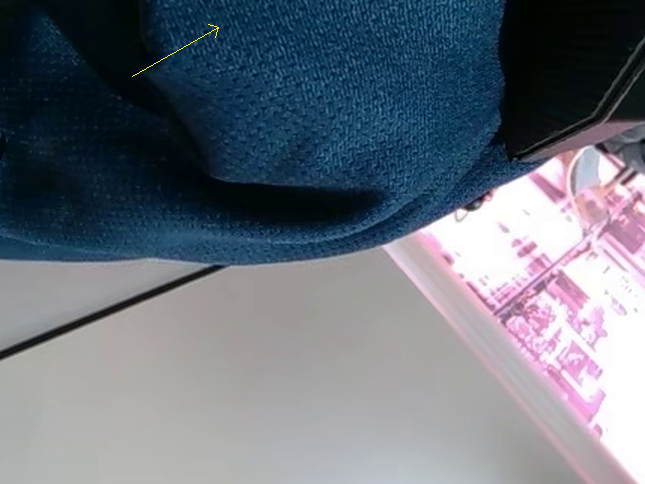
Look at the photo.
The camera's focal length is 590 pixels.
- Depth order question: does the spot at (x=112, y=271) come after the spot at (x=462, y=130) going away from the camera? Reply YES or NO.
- YES
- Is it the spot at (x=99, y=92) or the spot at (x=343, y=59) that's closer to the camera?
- The spot at (x=343, y=59)
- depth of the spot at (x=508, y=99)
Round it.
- 10 cm
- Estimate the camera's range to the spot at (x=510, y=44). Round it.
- 9 cm
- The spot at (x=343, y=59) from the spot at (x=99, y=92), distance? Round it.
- 5 cm
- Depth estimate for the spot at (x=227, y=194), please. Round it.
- 10 cm
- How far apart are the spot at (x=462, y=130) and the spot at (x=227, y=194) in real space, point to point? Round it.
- 4 cm
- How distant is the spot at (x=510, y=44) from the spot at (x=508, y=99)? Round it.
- 1 cm
